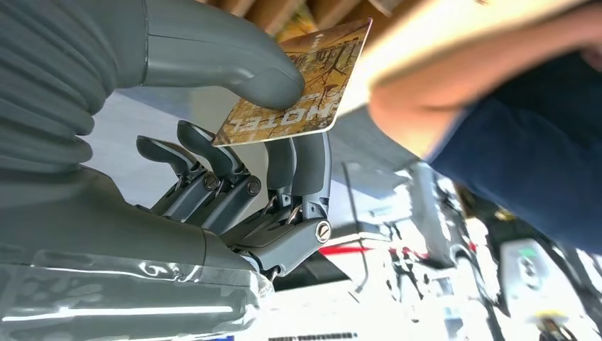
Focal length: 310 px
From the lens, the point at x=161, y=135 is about 1.6 metres away.
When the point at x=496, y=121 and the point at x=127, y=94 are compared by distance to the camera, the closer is the point at x=496, y=121.
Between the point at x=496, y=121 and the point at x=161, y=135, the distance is 1.5 metres.
